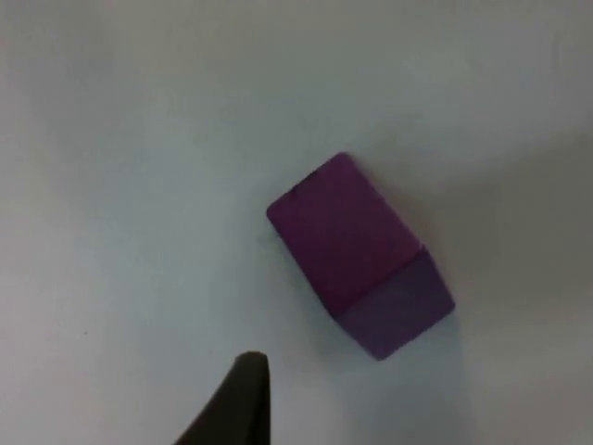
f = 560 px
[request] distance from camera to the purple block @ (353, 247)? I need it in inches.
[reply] 5.9 in.
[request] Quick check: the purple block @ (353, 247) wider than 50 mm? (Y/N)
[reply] N.
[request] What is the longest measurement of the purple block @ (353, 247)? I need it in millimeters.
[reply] 59 mm.
